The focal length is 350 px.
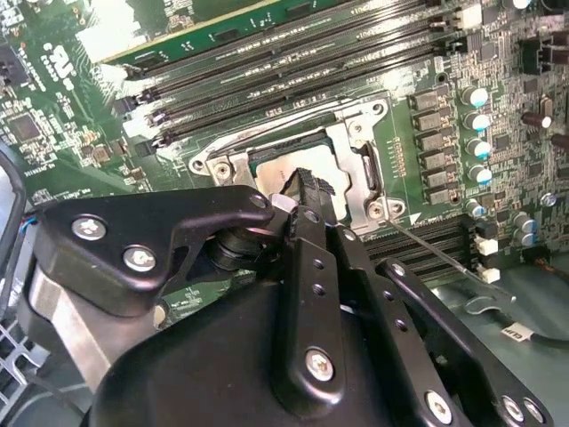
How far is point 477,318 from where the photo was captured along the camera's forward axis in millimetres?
196

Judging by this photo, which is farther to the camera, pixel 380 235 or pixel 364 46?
pixel 380 235

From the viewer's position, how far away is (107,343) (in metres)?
0.062

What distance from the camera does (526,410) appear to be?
8.0 cm

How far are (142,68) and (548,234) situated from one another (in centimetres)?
23.4

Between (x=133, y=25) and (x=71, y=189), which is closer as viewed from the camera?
(x=133, y=25)

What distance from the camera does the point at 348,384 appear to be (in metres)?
0.069

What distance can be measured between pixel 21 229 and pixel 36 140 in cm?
4.5

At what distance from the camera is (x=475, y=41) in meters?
0.141

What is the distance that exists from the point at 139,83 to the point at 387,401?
0.158m

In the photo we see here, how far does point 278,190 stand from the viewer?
18.0 centimetres

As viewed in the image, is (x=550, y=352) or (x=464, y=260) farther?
(x=464, y=260)

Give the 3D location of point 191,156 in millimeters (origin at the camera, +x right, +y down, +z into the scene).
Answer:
(-46, -28, 179)

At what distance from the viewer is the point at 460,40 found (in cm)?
14.4

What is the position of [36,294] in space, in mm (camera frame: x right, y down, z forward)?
(-49, 17, 70)

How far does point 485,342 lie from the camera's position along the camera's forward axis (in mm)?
182

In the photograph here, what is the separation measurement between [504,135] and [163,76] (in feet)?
0.554
